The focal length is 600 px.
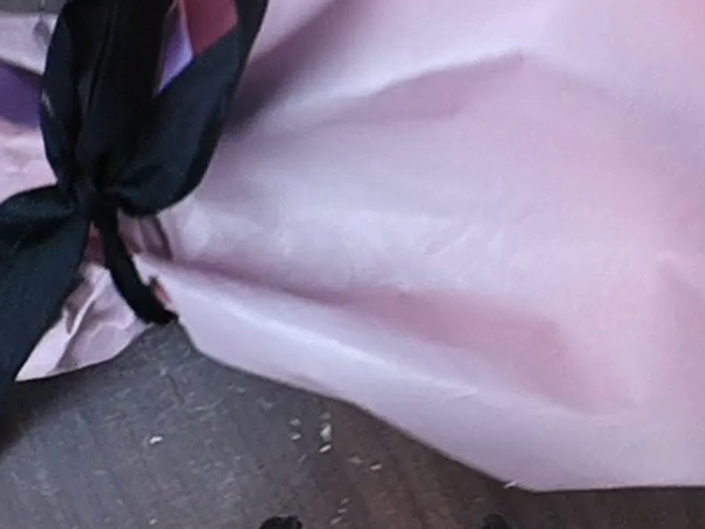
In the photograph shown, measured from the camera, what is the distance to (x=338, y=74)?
13.7 centimetres

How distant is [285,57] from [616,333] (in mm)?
108

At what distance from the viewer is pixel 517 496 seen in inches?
6.11

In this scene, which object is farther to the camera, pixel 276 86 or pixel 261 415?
pixel 261 415

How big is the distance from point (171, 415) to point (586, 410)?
112mm

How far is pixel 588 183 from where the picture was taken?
0.463 ft

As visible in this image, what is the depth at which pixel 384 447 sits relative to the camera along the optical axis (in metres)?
0.16

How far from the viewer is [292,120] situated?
0.452 feet

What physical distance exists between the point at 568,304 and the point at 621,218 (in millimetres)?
27

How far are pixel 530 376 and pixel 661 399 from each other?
0.04 metres

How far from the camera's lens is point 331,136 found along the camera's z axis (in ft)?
0.45

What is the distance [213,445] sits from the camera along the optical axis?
160 millimetres

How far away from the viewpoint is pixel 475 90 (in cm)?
13.8

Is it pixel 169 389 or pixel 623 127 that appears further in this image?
pixel 169 389

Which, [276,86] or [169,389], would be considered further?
[169,389]

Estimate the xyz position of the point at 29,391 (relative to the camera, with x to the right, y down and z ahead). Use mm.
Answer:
(-100, 40, 163)

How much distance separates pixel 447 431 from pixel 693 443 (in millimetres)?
72

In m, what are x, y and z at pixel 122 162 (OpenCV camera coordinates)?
(-0.047, -0.020, 0.115)

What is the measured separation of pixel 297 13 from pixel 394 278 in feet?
0.22

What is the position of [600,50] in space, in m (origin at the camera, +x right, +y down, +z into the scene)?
(0.063, -0.054, 0.136)

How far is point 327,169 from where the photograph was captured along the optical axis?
13.9 cm
